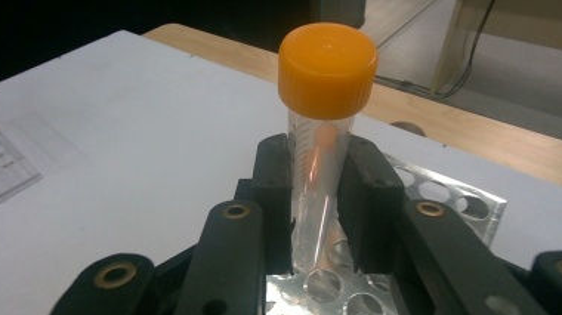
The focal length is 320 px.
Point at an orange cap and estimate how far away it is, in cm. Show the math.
Location: (327, 52)
Endpoints: (324, 119), (330, 25)
Apparent size = sqrt((330 - 324)**2 + (119 - 25)**2) = 94 px
Real size ~ 1.8 cm
Distance from the camera = focal length * real size / apparent size = 320 * 1.8 / 94 = 6.1 cm
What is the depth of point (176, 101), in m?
0.429
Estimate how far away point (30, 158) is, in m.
0.363
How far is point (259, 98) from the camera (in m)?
0.420
